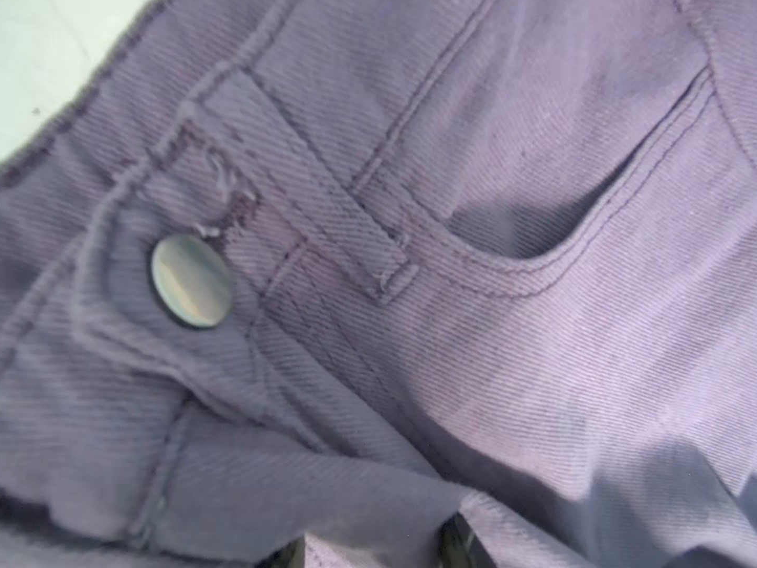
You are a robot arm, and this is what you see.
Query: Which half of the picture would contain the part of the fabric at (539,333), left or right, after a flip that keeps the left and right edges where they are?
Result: Right
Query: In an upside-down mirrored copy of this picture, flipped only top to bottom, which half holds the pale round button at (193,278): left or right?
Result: Left
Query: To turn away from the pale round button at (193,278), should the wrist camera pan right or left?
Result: Right
